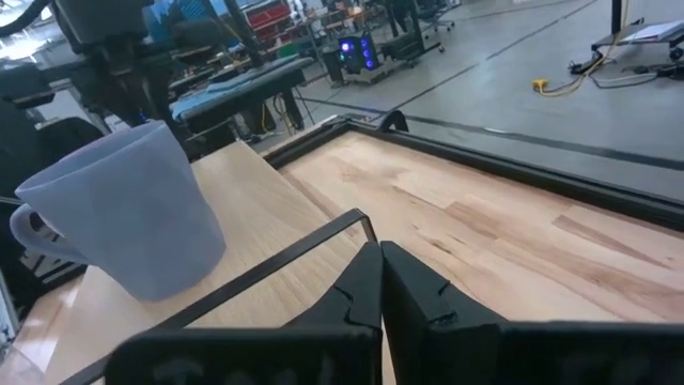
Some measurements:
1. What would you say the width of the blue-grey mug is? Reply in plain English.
Side to side, the width of the blue-grey mug is about 3.8 inches.
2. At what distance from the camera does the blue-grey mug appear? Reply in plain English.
The blue-grey mug lies at roughly 7.2 inches from the camera.
